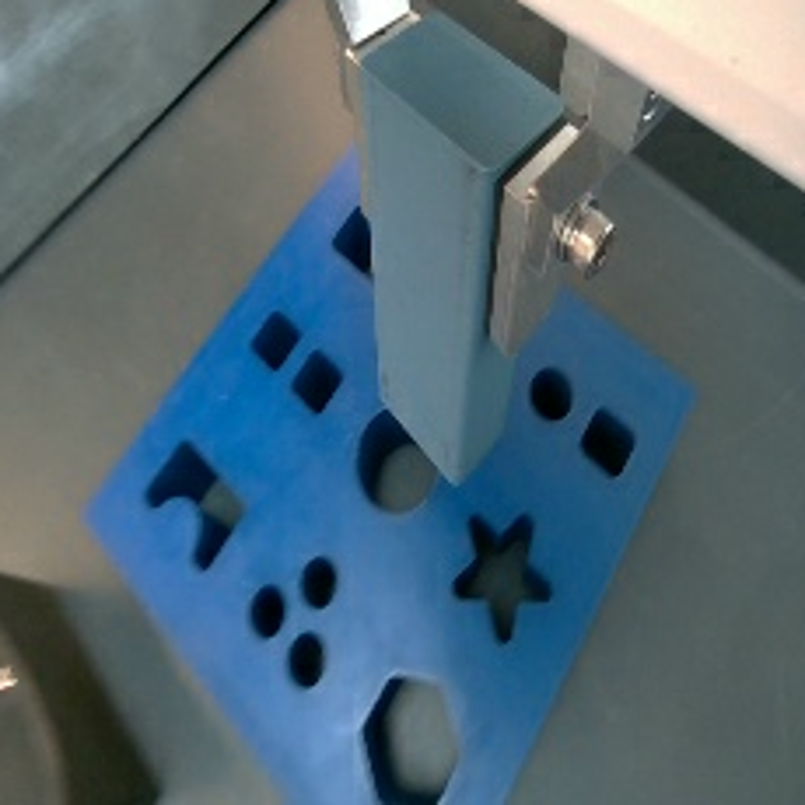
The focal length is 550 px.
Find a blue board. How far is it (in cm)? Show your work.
Pixel: (246, 516)
Edges: (176, 389), (580, 642)
Size in pixels = sqrt((580 - 176)**2 + (642 - 389)**2) = 477 px
True size ~ 23.0 cm
Depth = focal length * true size / size in pixels = 550 * 23.0 / 477 = 26.5 cm
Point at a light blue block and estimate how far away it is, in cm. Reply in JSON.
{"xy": [446, 117], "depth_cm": 11.3}
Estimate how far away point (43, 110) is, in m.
0.399
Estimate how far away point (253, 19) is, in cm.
46.0
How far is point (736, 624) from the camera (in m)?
0.283
